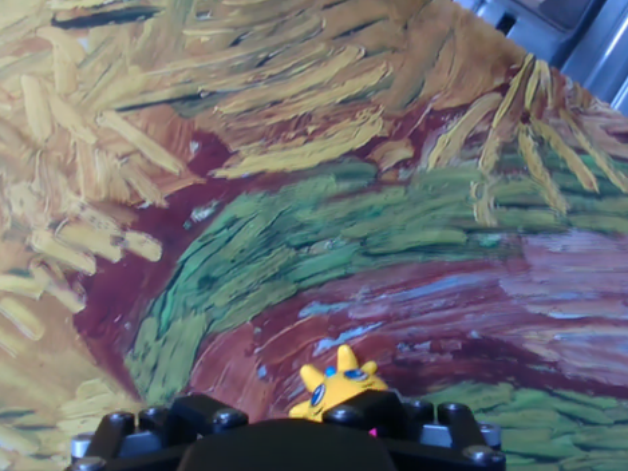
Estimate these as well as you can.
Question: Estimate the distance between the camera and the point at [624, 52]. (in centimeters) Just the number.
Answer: 38.2

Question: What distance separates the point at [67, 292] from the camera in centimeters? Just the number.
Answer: 34.4

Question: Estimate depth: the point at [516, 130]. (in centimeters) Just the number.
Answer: 37.1

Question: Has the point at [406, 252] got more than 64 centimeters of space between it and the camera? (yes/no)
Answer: no

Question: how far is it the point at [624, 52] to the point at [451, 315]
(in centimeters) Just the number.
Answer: 19.6

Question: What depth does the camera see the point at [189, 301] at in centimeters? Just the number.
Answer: 34.9

